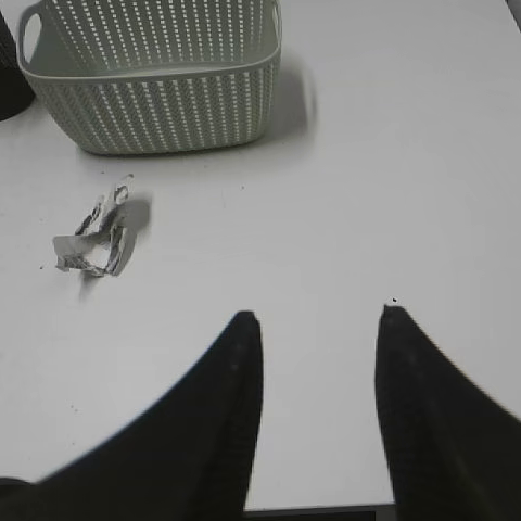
[INFO] L/R offset from the gripper to the waste paper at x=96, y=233: 16cm to the left.
[INFO] the waste paper offset from fingertips along pointing direction: 27cm.
